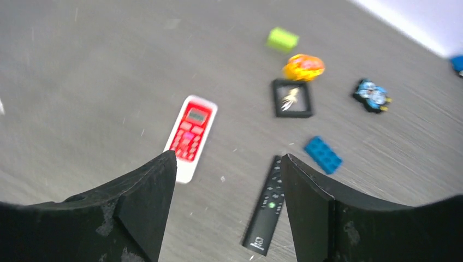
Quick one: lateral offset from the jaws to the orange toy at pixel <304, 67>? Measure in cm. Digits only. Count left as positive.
-13.2
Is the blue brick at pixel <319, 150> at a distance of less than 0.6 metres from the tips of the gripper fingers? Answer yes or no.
Yes.
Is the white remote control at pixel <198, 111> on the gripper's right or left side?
left
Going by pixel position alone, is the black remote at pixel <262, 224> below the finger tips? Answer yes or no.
Yes.
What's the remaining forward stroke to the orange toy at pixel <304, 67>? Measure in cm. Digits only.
27.9
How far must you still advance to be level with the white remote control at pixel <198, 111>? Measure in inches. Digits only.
7.2
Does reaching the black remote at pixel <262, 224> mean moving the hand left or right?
right
